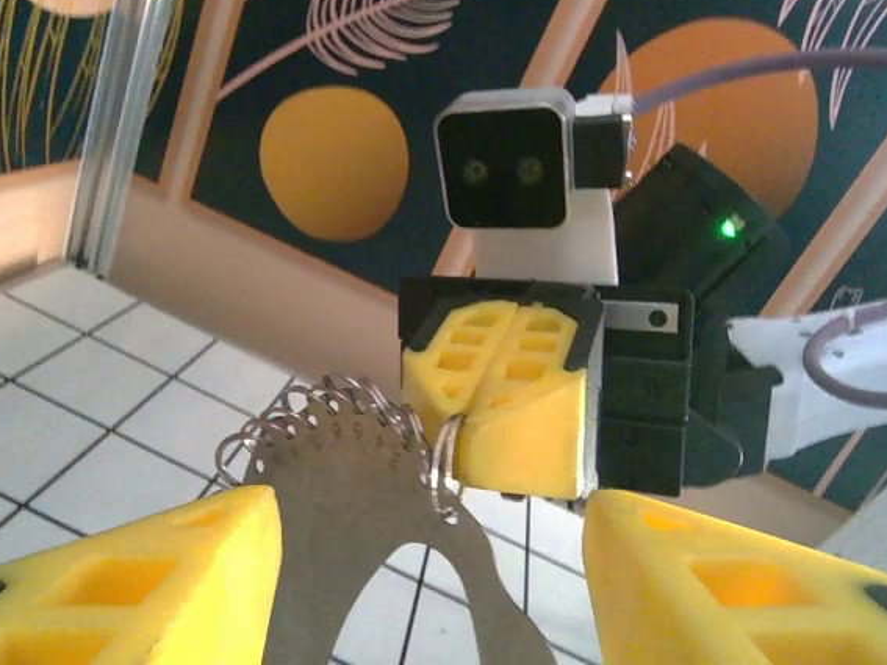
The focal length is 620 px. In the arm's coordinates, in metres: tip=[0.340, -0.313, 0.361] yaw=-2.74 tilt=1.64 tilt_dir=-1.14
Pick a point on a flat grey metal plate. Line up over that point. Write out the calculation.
Flat grey metal plate: pixel (346, 524)
Going straight down, the gripper lands: below the picture
Offset right in the picture ≈ -0.005 m
Offset up in the picture ≈ 0.031 m
Picture right, in the arm's axes = (cos(yaw), sin(yaw)) = (cos(-2.74), sin(-2.74)) = (-0.920, -0.391)
Picture up, in the arm's axes = (-sin(yaw), cos(yaw)) = (0.391, -0.920)
Move = offset right × picture right + offset up × picture up = -0.005 × (-0.920, -0.391) + 0.031 × (0.391, -0.920) = (0.017, -0.027) m
New position = tip + move = (0.340, -0.313) + (0.017, -0.027) = (0.357, -0.340) m
Length of the move = √(0.017² + (-0.027)²) = 0.032 m
Lined up before moving (within 0.02 m)? 0.032 ≥ 0.02, so no
